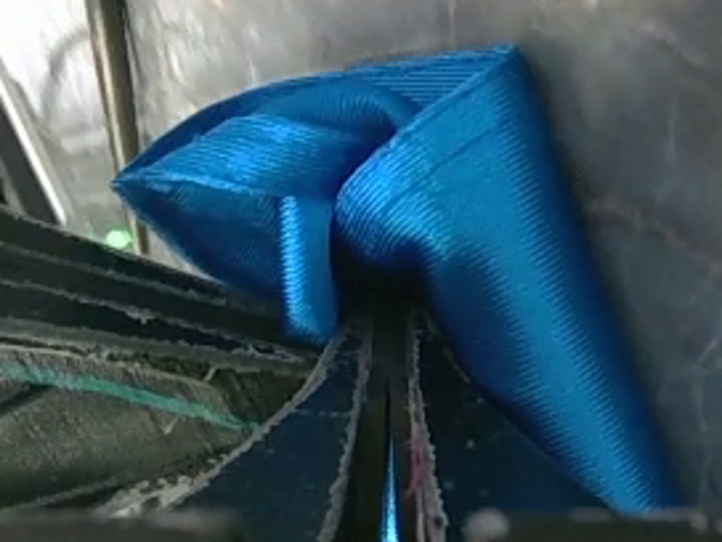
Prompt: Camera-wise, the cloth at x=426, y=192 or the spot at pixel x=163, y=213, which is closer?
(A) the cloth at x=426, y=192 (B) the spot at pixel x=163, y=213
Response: A

